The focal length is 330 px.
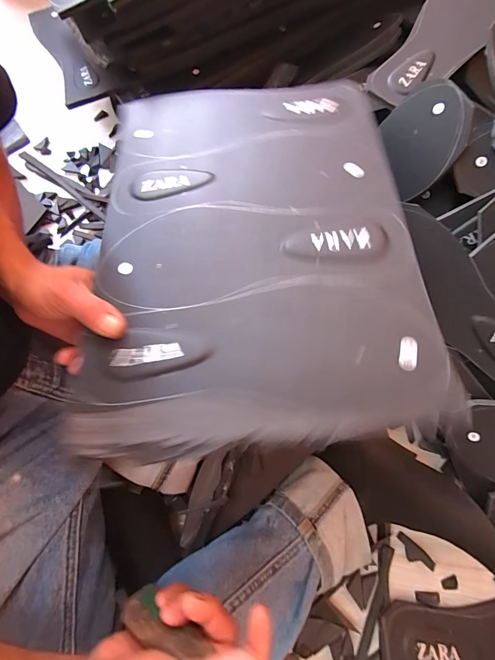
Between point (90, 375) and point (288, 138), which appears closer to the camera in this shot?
point (90, 375)

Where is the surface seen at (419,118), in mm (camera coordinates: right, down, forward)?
(199, -247, 358)

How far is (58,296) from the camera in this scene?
0.25 metres

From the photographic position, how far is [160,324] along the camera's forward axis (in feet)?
0.86

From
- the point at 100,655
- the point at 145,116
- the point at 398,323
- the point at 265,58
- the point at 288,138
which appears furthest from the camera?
the point at 265,58

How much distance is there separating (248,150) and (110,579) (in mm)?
457

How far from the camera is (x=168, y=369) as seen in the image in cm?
24.5

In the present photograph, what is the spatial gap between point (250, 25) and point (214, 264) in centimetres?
46.6

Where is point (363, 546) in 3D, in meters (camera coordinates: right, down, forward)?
(0.133, 0.240, 0.427)

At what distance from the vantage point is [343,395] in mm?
227

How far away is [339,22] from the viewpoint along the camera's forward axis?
509mm

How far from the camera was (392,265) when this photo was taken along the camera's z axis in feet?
0.82

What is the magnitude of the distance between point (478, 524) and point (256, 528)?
0.797ft

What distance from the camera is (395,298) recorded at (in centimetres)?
24.1

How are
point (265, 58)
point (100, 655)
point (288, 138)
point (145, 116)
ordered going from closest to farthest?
point (100, 655), point (288, 138), point (145, 116), point (265, 58)

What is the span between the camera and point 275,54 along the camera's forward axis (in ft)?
1.72

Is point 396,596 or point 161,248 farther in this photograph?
point 396,596

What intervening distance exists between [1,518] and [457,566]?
51.3cm

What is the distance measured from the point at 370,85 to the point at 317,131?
0.16 m

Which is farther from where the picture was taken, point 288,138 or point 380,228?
point 288,138

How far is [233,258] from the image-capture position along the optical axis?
275 mm

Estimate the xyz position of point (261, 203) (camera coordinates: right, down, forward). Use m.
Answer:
(0.013, -0.118, 0.292)

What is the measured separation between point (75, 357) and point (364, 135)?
1.059 feet
